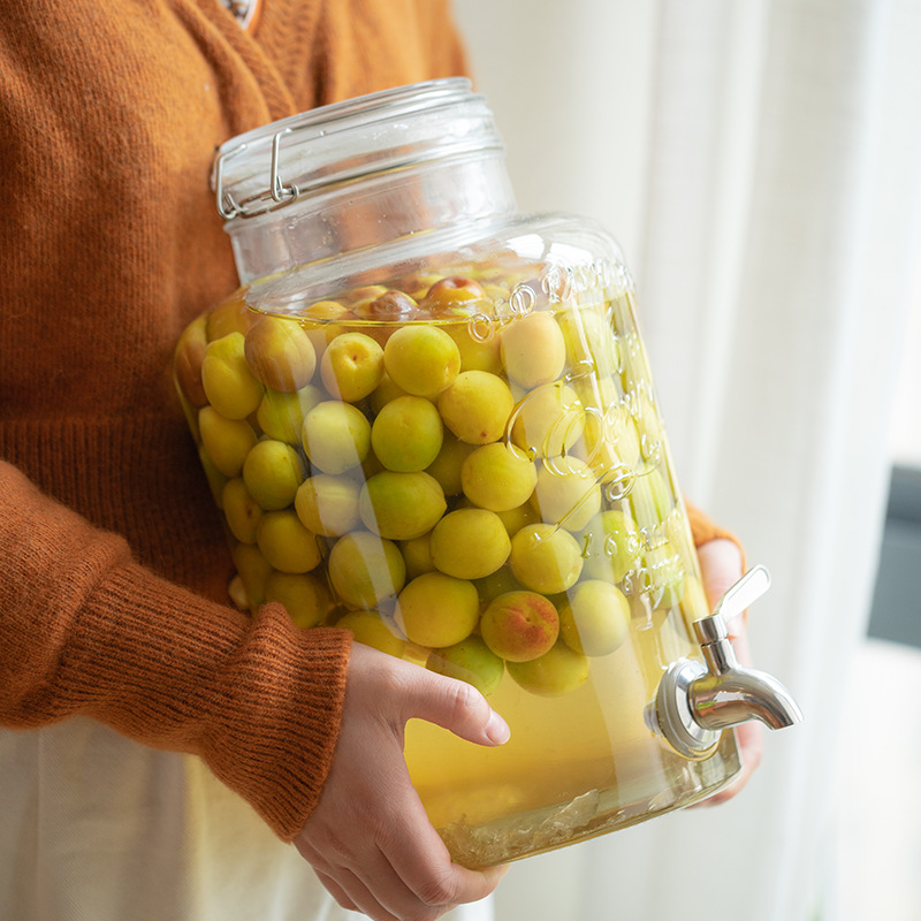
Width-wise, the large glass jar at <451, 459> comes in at 156 millimeters.
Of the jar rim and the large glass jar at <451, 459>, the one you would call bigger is the large glass jar.
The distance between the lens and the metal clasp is 483 millimeters.
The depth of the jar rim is 491 millimeters.
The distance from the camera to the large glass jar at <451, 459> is 457 millimeters.
